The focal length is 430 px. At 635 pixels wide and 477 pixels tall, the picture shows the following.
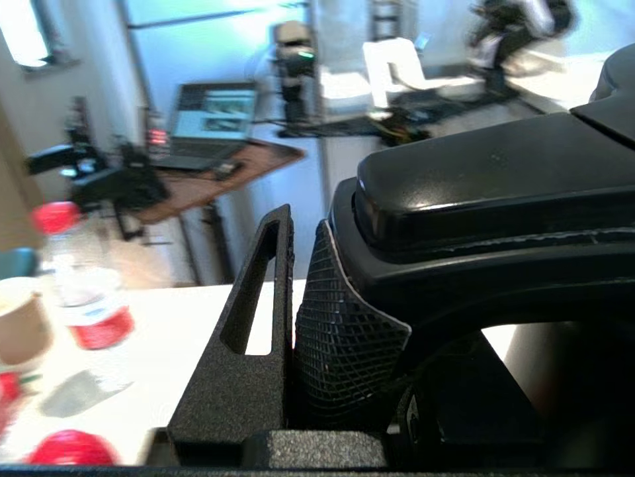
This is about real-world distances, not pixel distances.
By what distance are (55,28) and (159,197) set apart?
281.8 centimetres

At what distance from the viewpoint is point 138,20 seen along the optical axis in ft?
4.635

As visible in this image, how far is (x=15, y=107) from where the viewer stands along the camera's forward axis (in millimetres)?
2538

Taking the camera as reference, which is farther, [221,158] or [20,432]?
[221,158]

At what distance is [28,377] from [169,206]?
0.616m

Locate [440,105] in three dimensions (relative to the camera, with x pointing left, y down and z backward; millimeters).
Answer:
(-360, -389, -1276)

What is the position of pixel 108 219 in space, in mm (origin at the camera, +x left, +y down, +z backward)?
(510, -45, -1019)

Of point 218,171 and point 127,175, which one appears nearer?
point 127,175

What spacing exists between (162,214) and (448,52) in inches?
49.24

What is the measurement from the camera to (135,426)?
16.37 inches

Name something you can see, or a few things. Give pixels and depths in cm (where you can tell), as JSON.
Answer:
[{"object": "kettle", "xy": [535, 172]}, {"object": "paper cup", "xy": [10, 321], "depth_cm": 45.4}]

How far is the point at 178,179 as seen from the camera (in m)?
1.152

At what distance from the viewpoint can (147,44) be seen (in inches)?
57.05

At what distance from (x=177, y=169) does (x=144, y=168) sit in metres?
0.198

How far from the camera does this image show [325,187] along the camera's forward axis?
177.9cm

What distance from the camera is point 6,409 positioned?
1.163 ft

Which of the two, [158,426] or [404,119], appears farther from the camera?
[404,119]

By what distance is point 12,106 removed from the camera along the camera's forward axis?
2.515 metres
